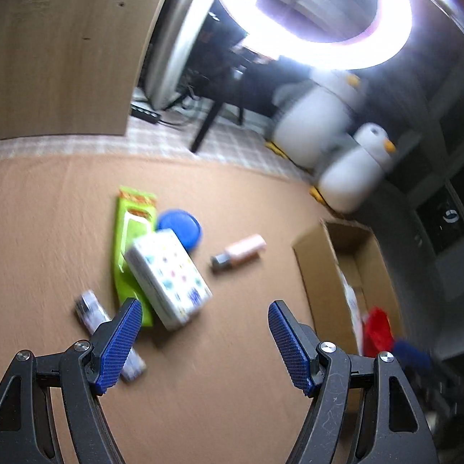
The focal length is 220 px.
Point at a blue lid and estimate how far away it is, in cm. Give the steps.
Position in the image: (181, 221)
Endpoints: (163, 214), (199, 240)
Apparent size = sqrt((199 - 163)^2 + (240 - 214)^2) = 44 px
Actual size ≈ 4.9 cm
Distance from the camera = focal length * actual size / apparent size = 220 * 4.9 / 44 = 24.5 cm
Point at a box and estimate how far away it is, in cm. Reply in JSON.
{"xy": [346, 245], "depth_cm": 34.0}
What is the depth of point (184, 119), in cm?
37.4
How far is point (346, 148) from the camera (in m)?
0.319
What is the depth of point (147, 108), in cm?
35.7
